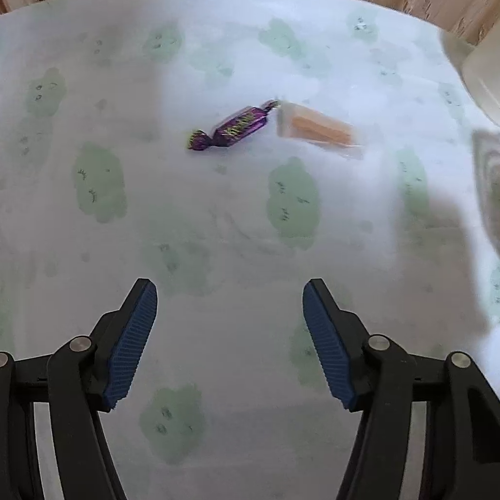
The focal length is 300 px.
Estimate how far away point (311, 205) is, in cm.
22.6
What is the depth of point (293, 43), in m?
0.28
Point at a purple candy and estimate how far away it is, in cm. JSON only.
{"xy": [250, 119], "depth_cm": 23.5}
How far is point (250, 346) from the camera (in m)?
0.19
